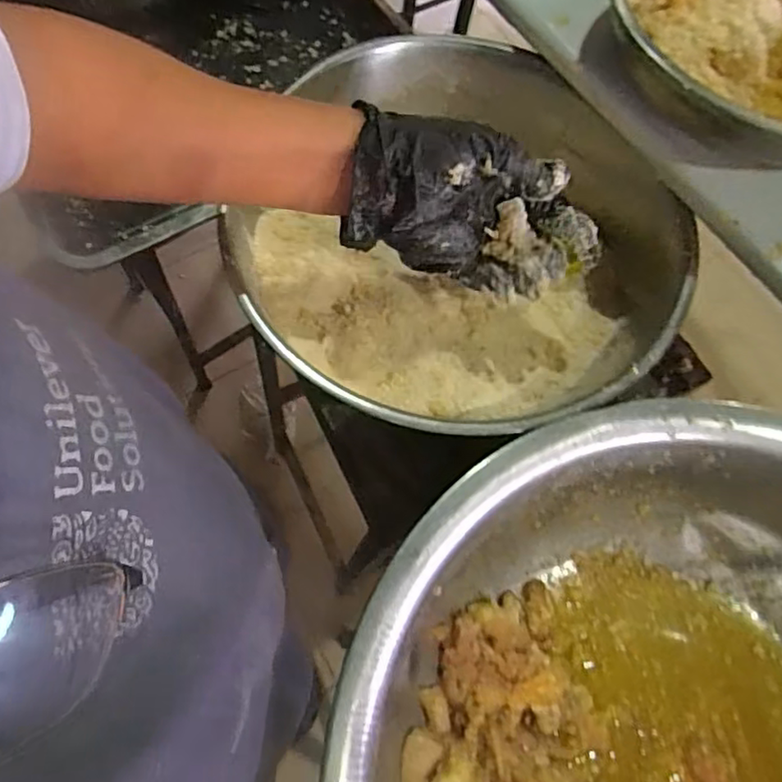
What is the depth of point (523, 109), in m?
0.420
